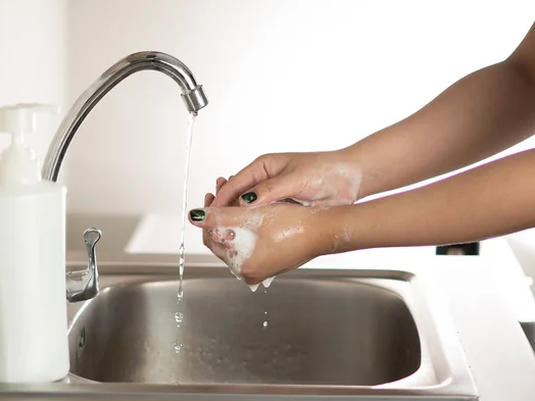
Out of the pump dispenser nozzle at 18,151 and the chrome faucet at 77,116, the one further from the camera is the chrome faucet.
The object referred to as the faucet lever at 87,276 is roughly 0.07 metres long.
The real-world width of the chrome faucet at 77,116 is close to 0.12 metres.
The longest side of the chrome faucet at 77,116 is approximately 0.24 metres.
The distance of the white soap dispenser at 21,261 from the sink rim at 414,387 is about 0.34 metres.
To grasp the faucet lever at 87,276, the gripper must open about 0.03 metres.
